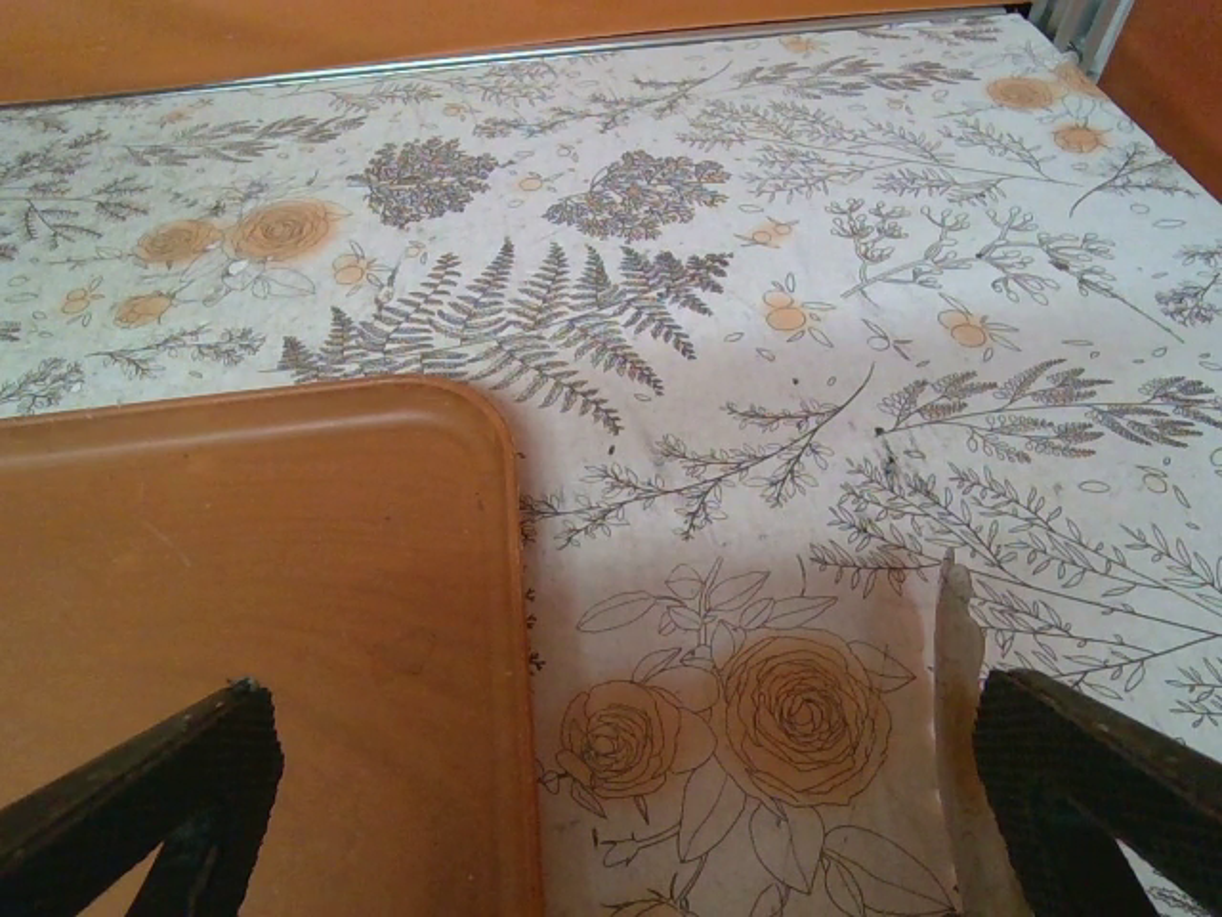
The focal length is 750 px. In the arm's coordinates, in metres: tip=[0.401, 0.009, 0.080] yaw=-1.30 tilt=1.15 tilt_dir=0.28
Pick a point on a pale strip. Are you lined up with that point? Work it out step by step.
Pale strip: at (955, 707)
Where the gripper would land if lowered vertically: (636, 842)
Offset right in the picture ≈ 0.071 m
Offset up in the picture ≈ 0.025 m
Picture right, in the arm's axes = (cos(yaw), sin(yaw)) = (cos(-1.30), sin(-1.30)) = (0.267, -0.964)
Picture up, in the arm's axes = (-sin(yaw), cos(yaw)) = (0.964, 0.267)
Move = offset right × picture right + offset up × picture up = 0.071 × (0.267, -0.964) + 0.025 × (0.964, 0.267) = (0.043, -0.062) m
Goal = tip + move = (0.401, 0.009) + (0.043, -0.062) = (0.444, -0.053) m
Distance to move = √(0.043² + (-0.062)²) = 0.075 m
Lined up (within 0.02 m)? 0.075 ≥ 0.02, so no
